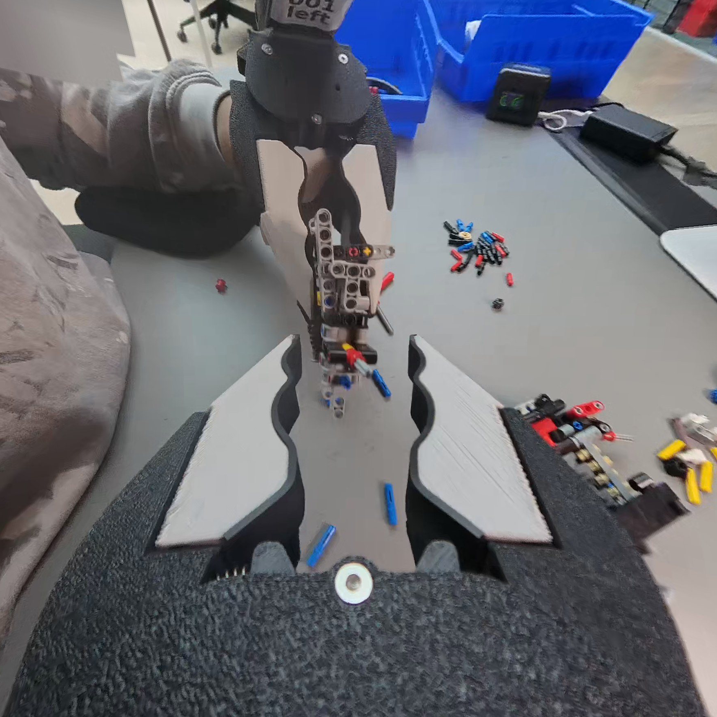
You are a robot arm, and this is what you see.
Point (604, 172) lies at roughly 45.5cm from the camera.
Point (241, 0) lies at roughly 306.8cm from the camera.
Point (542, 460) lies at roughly 7.7cm from the camera.
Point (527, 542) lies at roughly 6.0cm from the camera.
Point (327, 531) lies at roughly 19.1cm from the camera.
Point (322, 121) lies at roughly 19.5cm from the camera.
